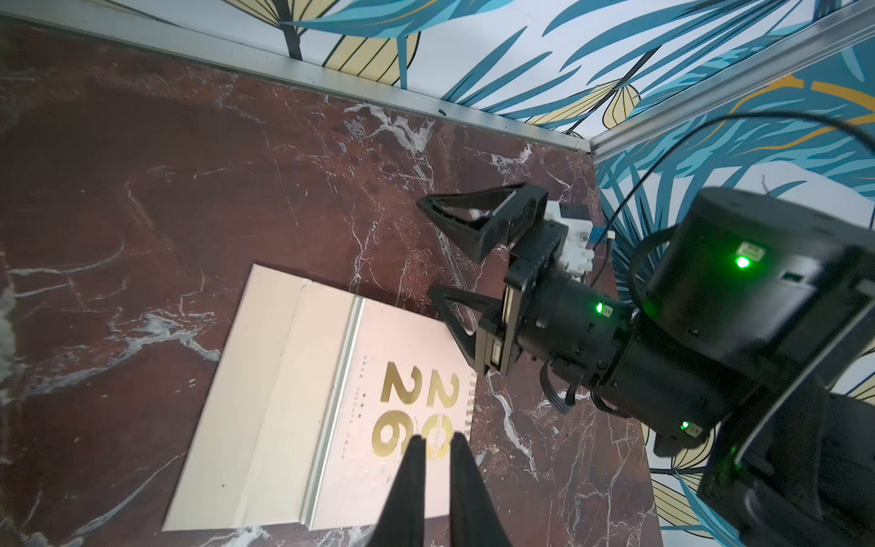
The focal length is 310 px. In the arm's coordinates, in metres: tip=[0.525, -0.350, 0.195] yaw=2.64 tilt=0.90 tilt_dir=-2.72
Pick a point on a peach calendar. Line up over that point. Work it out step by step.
Peach calendar: pixel (284, 402)
Spot straight below the gripper: (300, 386)
Offset right in the picture ≈ -0.011 m
Offset up in the picture ≈ -0.009 m
Picture right, in the arm's axes = (cos(yaw), sin(yaw)) = (cos(2.64), sin(2.64)) = (-0.877, 0.481)
Picture up, in the arm's axes = (-sin(yaw), cos(yaw)) = (-0.481, -0.877)
Move = offset right * picture right + offset up * picture up = -0.011 * (-0.877, 0.481) + (-0.009) * (-0.481, -0.877) = (0.014, 0.003) m
Target = tip + move = (0.525, -0.350) + (0.014, 0.003) = (0.539, -0.347) m
Distance to move = sqrt(0.014^2 + 0.003^2) = 0.014 m
Lined up to begin with (within 0.02 m)? 0.014 < 0.02, so yes
